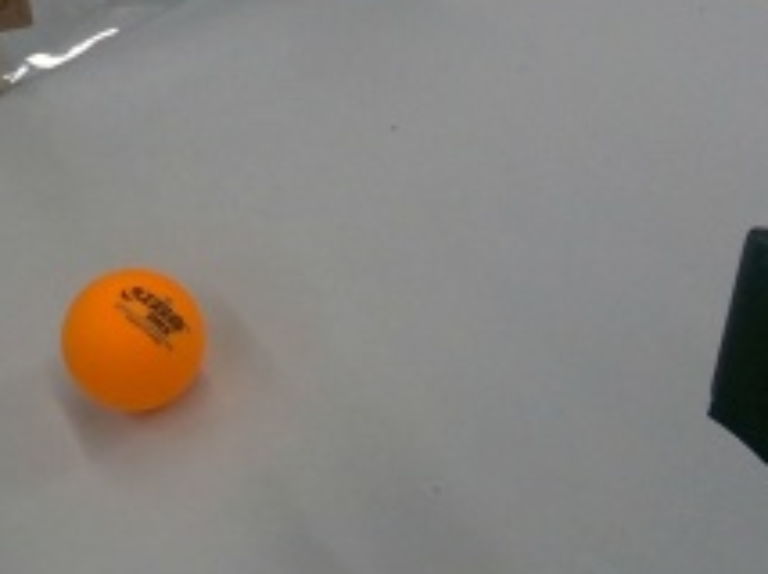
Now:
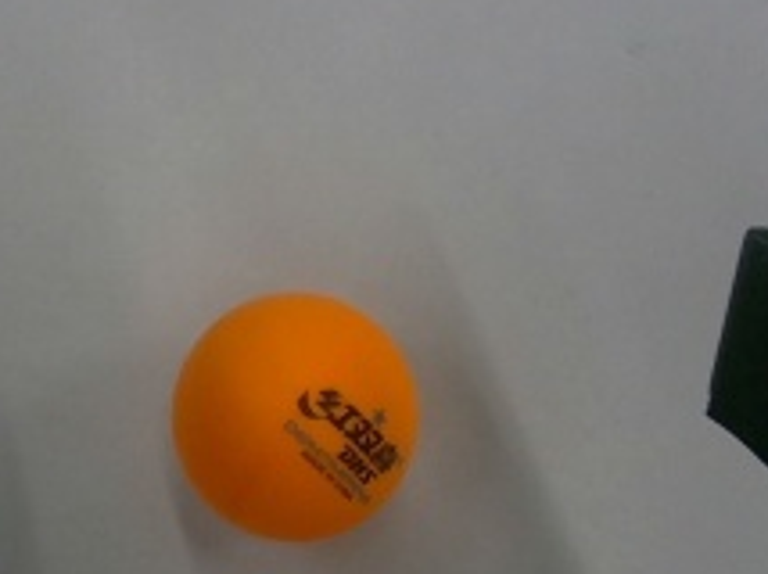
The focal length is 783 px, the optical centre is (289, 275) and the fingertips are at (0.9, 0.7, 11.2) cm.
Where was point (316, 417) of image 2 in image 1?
[132, 300]
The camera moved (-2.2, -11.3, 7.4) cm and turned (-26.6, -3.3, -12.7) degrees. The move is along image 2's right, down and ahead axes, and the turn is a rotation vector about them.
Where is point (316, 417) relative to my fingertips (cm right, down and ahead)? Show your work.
In image 1: (132, 300)
Lens distortion: small
With the camera's turn undone = (132, 300) rotated by (26.6, 3.3, 12.7) degrees = (206, -117)
Shift in y = -117 − 417 = -534 px
Pixels from centre = -117 − 275 = -392 px
Depth = (focal length × move down − pixels from centre × move ahead) ÷ shift = (783 × (-11.3) − (-392) × 7.4) ÷ (-534) = (-8847.9 − (-2900.8)) ÷ (-534) = -5947.1 ÷ (-534) = 11.1 cm
Right of the camera = (x − centre x) × depth ÷ focal length = (316 − 289) × 11.1 ÷ 783 = 0.4 cm
Down from the camera = (y − centre y) × depth ÷ focal length = (417 − 275) × 11.1 ÷ 783 = 2.0 cm
From the fingertips = (right, down, depth) − fingertips = (0.4, 2.0, 11.1) − (0.9, 0.7, 11.2) = (-0.5, 1.3, -0.1) cm
Would closing now pinch that exact spot? maybe
